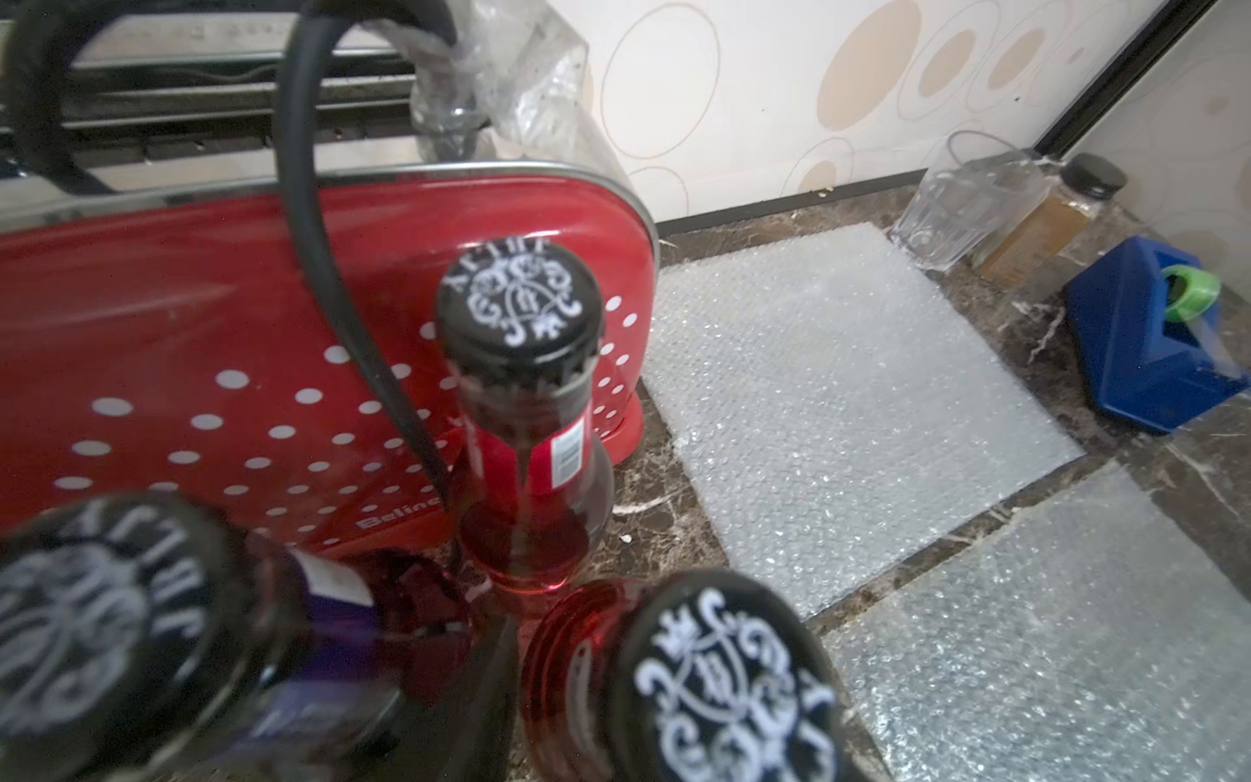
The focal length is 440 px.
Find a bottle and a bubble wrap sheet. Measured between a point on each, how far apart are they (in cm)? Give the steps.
Bottle: pixel (518, 291), depth ≈ 6.9 cm
Bubble wrap sheet: pixel (853, 421), depth ≈ 32.6 cm
Gap in the image plane ≈ 19.4 cm
Depth gap = 32.6 − 6.9 = 25.7 cm
Total distance = √(gap in the image plane² + depth gap²) = √(19.4² + 25.7²) = 32.2 cm
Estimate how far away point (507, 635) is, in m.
0.086
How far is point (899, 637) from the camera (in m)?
0.258
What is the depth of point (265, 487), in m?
0.145
